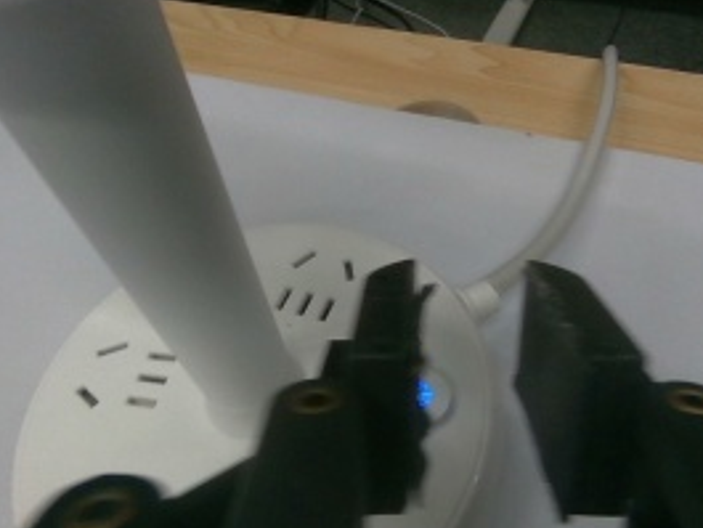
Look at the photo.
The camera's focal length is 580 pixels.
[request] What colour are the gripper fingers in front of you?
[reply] Black
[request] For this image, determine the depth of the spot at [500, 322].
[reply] 18 centimeters
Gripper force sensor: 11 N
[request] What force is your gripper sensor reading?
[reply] 11 N
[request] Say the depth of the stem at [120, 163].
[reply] 8 centimeters
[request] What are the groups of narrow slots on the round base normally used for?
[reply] They are power sockets for plugging in electrical devices.
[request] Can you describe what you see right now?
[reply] A round white base with power socket slots, an upright post, a glowing blue light and a thick cable sits on a pale surface, with gripper jaws in the foreground.
